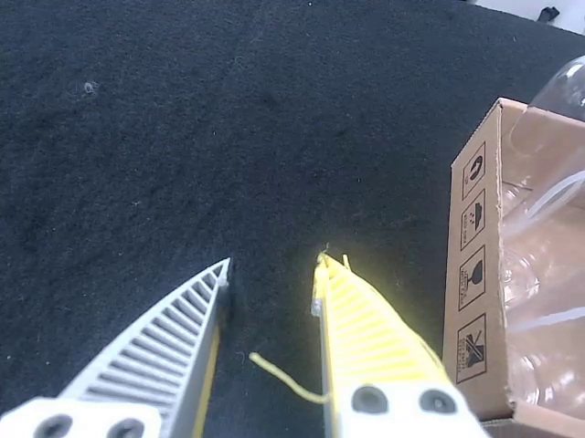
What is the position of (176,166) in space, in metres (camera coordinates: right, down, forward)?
(-0.058, -0.027, 0.209)

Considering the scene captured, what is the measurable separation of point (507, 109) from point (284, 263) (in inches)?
4.61

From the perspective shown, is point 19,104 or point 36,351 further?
point 19,104

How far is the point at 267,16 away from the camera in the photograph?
0.30m

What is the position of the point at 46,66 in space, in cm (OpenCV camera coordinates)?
(-14.7, -9.3, 24.9)

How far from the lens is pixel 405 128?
238 millimetres

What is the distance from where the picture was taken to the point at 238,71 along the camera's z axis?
260mm

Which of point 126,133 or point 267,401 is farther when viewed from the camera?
point 126,133

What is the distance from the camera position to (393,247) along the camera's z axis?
190 mm

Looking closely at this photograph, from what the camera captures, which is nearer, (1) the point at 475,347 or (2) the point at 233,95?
(1) the point at 475,347

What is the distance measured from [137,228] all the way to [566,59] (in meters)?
0.31

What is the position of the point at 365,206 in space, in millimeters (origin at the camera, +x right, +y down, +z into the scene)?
(36, -7, 202)

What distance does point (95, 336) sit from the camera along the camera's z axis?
0.16m

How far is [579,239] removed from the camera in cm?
20.4

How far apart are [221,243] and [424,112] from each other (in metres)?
0.15

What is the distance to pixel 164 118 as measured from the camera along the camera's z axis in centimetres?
23.0

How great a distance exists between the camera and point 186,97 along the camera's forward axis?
24.1 centimetres

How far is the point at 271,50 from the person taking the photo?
276mm

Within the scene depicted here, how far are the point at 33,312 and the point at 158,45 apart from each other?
0.19 m

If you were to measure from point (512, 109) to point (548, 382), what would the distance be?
0.367 ft

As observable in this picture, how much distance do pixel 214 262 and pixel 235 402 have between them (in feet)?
0.19
